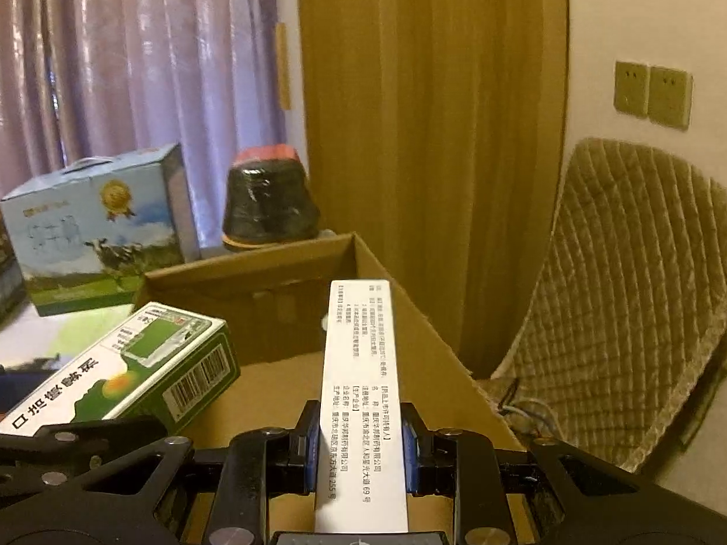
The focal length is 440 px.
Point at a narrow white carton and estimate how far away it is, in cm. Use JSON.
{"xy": [360, 401], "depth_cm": 12.8}
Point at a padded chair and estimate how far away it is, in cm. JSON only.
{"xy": [635, 284], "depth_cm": 55.6}
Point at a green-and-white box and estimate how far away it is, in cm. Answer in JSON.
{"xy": [139, 371], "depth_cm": 15.7}
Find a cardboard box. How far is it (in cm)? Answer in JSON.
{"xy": [255, 278], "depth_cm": 40.9}
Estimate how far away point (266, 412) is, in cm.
40.5
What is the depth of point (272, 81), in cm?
129.2
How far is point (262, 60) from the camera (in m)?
1.24
